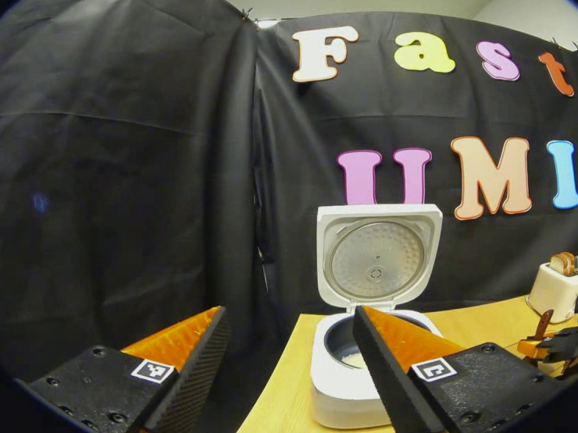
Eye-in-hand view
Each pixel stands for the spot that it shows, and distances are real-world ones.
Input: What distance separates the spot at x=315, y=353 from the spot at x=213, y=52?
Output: Approximately 93.5 cm.
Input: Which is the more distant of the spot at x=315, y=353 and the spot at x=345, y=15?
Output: The spot at x=345, y=15.
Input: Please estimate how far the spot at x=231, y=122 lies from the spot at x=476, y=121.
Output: Approximately 84.6 cm.
